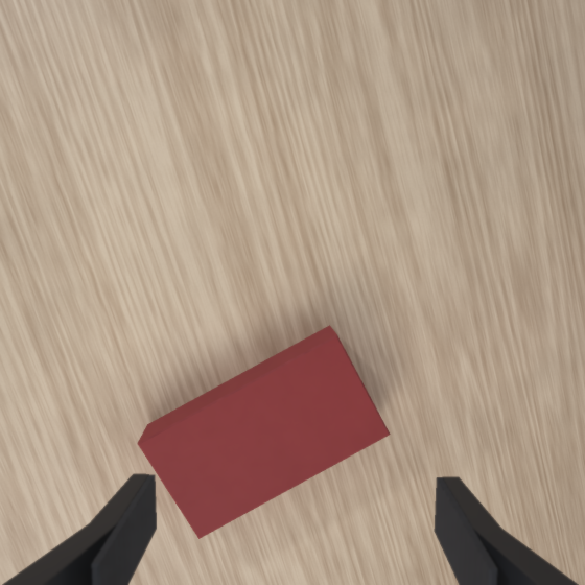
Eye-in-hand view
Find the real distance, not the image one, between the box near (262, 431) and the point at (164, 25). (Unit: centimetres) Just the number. 18.6
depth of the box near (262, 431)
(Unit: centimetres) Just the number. 20.6
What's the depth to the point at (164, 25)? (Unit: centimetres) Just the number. 19.9
